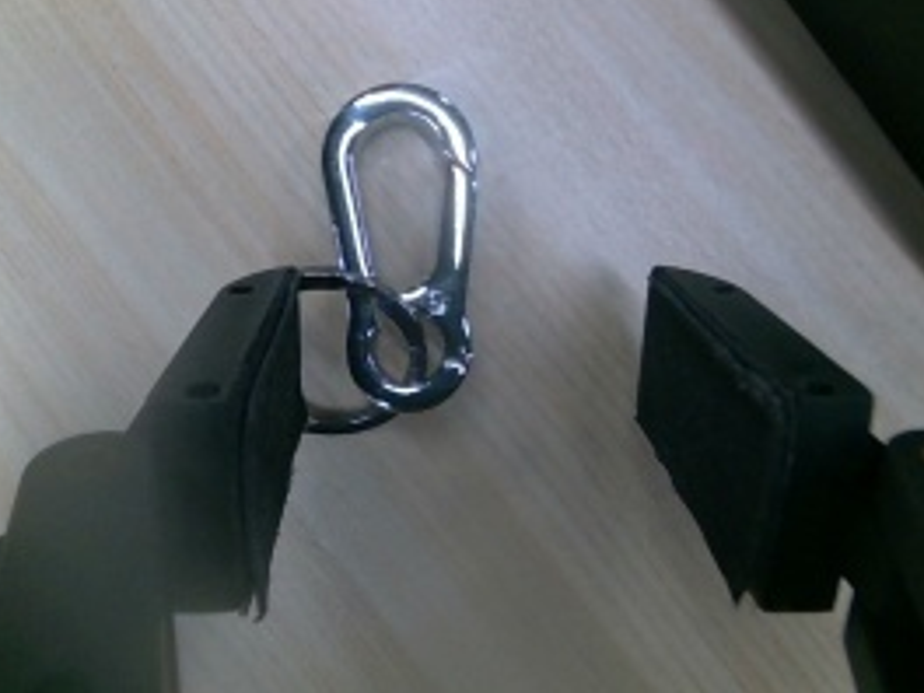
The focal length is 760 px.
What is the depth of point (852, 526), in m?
0.069
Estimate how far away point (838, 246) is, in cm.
11.6
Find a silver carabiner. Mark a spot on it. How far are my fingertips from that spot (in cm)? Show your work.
Where the fingertips would meet: at (464, 323), depth ≈ 11.2 cm
Silver carabiner: at (397, 106), depth ≈ 11.7 cm
Ahead = object depth − fingertip depth = 11.7 − 11.2 = 0.5 cm
Right of the fingertips ≈ -1.0 cm
Down from the fingertips ≈ -3.3 cm
Total distance = √(ahead² + right² + down²) = √(0.5² + (-1.0)² + (-3.3)²) = 3.5 cm
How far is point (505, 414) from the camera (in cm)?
12.1
